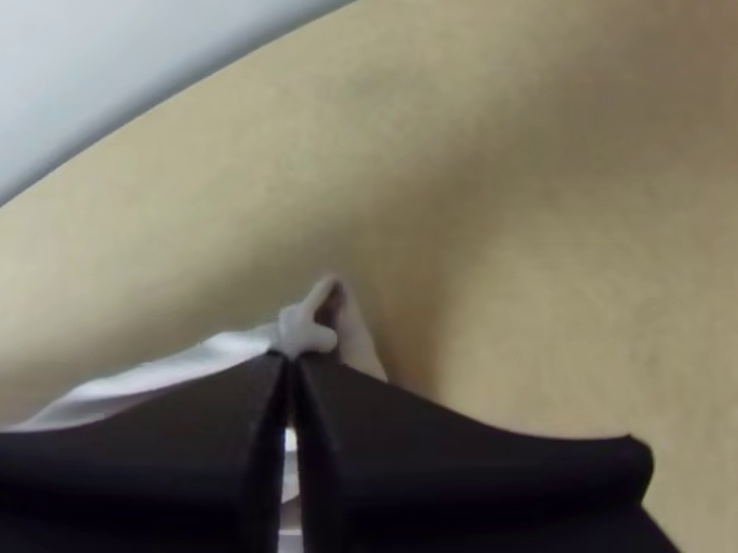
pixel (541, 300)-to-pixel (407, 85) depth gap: 2.2cm
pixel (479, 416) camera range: 13.8cm
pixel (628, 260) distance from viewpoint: 13.1cm
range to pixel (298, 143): 17.0cm
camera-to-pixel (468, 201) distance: 14.8cm
